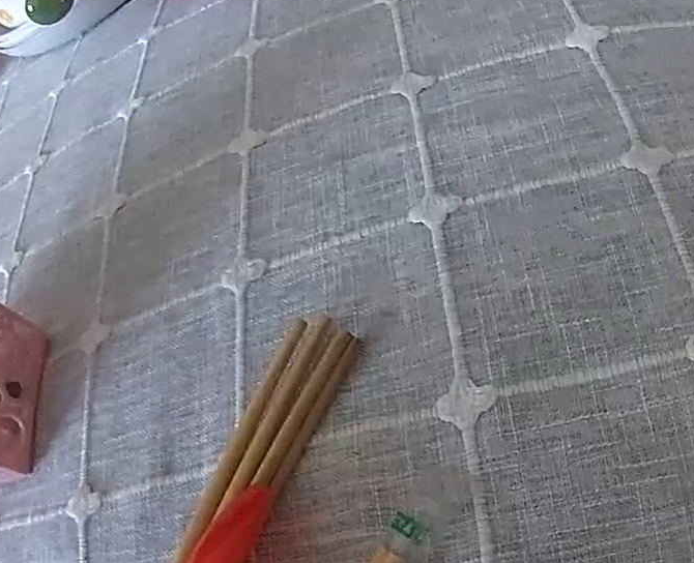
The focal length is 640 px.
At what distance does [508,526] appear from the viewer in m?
0.149

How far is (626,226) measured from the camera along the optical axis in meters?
0.181

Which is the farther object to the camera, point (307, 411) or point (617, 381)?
point (307, 411)

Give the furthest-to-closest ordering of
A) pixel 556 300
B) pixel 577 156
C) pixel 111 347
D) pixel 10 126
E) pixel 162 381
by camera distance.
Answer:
pixel 10 126 → pixel 111 347 → pixel 162 381 → pixel 577 156 → pixel 556 300

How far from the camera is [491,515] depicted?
0.499 ft

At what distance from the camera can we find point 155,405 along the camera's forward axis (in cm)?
21.9

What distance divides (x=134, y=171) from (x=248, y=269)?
0.106 metres

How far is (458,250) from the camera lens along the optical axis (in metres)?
0.199

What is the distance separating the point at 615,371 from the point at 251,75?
21.9 centimetres

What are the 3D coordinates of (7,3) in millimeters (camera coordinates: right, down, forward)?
(-234, -207, 369)

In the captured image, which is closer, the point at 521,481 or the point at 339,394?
the point at 521,481

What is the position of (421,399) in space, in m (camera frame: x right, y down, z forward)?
(0.021, 0.034, 0.178)

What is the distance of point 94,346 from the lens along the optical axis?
24.7 cm

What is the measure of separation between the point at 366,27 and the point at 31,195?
198 millimetres

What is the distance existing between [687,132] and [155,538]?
22.1 cm

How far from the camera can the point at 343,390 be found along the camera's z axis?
0.190m

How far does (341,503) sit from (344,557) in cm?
1.5

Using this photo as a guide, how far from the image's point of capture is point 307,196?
9.40 inches

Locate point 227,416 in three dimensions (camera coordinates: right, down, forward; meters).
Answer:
(-0.039, 0.043, 0.203)

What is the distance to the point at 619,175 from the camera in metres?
0.190

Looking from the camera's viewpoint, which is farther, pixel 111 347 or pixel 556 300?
pixel 111 347

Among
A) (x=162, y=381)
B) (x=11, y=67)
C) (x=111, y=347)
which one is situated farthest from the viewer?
(x=11, y=67)

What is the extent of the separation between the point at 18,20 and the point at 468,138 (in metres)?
0.350
